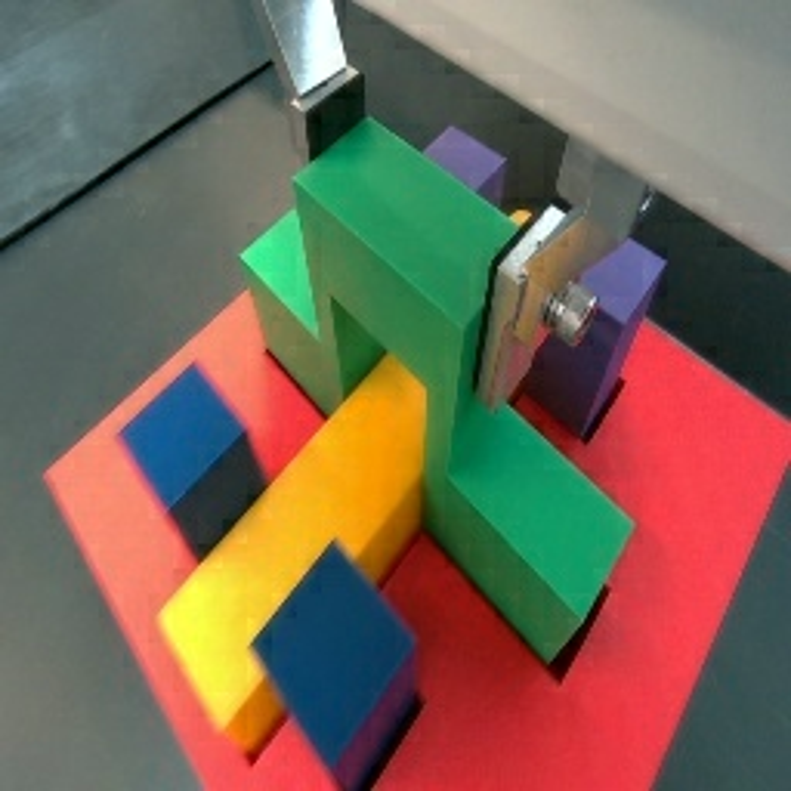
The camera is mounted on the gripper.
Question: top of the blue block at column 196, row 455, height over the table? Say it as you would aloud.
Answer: Four inches

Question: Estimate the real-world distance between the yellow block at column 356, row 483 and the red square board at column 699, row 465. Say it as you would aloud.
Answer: Six inches

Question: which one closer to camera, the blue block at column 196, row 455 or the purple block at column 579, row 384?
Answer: The blue block

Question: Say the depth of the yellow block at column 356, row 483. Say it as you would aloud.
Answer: Six inches

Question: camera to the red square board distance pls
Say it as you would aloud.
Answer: Eight inches

